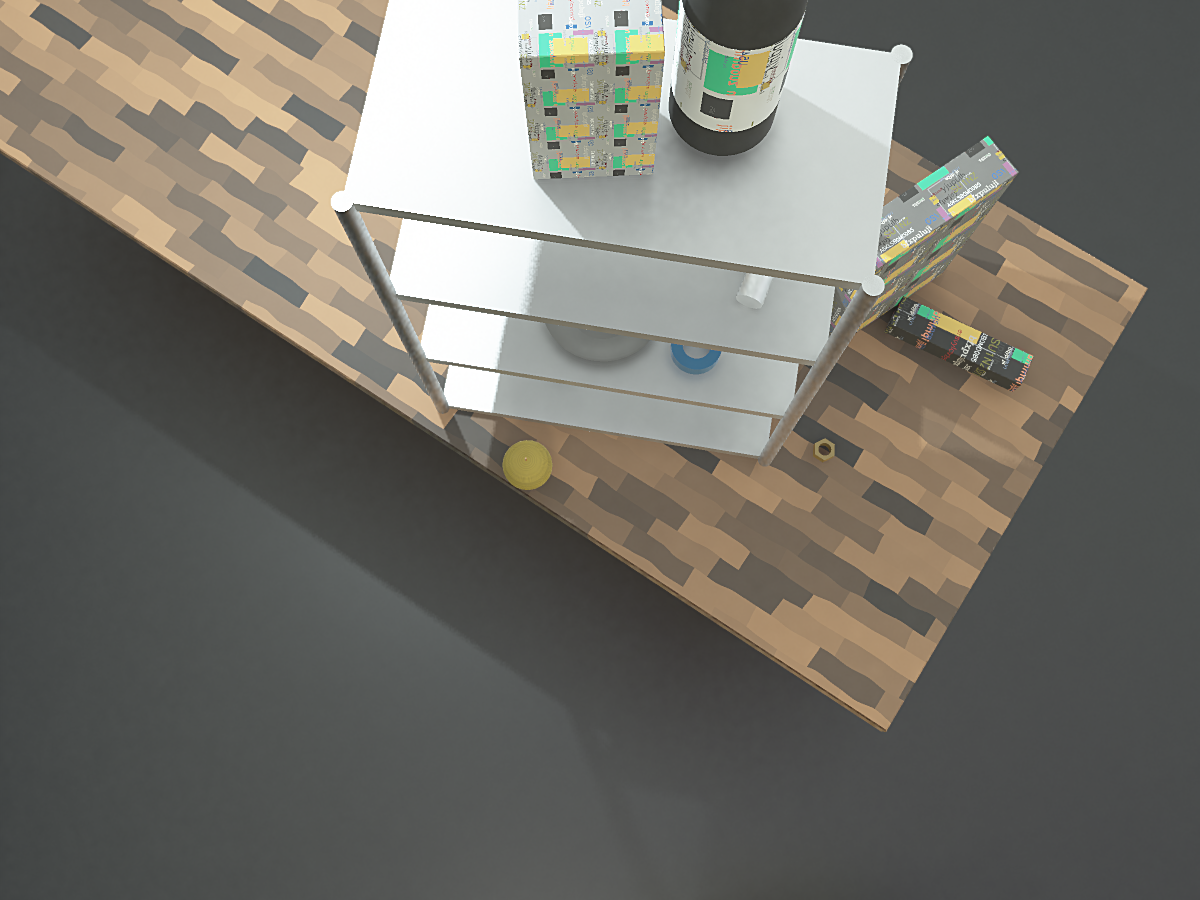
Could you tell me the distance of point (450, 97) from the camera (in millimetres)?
978

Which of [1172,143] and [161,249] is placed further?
[1172,143]

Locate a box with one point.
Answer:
(959, 344)

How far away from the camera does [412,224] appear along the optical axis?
1.17 metres

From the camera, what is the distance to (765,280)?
1135 mm

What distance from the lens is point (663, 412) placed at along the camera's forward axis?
1557 mm

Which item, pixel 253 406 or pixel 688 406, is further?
pixel 253 406

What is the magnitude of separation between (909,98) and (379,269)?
1.63 m

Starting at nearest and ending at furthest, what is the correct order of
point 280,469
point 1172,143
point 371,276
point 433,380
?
1. point 371,276
2. point 433,380
3. point 280,469
4. point 1172,143

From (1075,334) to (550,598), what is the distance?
1011 mm

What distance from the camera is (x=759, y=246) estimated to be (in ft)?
3.11

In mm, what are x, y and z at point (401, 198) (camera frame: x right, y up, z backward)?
(-161, 203, -958)

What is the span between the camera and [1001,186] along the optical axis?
4.362 feet

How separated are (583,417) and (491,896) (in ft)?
3.14

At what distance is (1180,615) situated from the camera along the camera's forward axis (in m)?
2.15

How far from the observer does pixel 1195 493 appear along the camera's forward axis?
2.20m

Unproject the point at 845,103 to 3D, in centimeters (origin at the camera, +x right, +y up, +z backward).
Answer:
(20.3, 28.6, -97.7)

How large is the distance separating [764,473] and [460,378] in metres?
0.42
